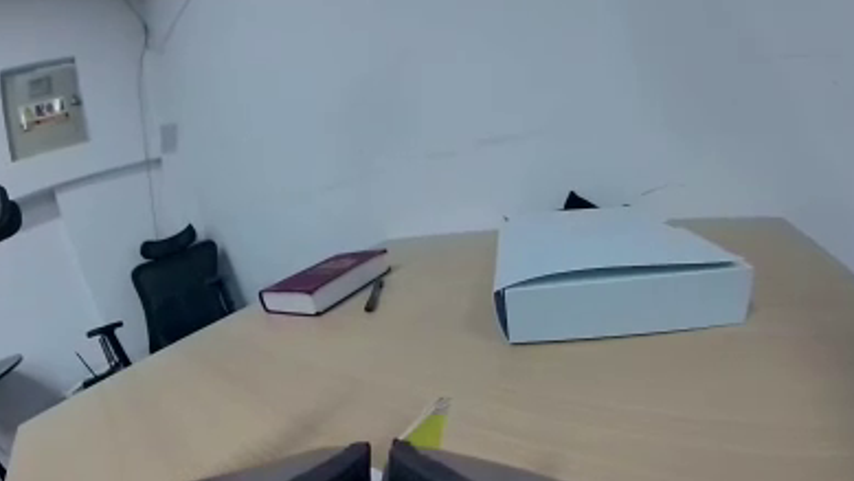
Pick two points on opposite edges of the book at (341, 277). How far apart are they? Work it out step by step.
True span ≈ 24.7 cm
Edges: (269, 311), (386, 256)
Span in the image = √((386 - 269)² + (311 - 256)²) = 129 px
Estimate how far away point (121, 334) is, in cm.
166.0
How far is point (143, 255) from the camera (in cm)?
164.0
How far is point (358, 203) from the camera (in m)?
1.044
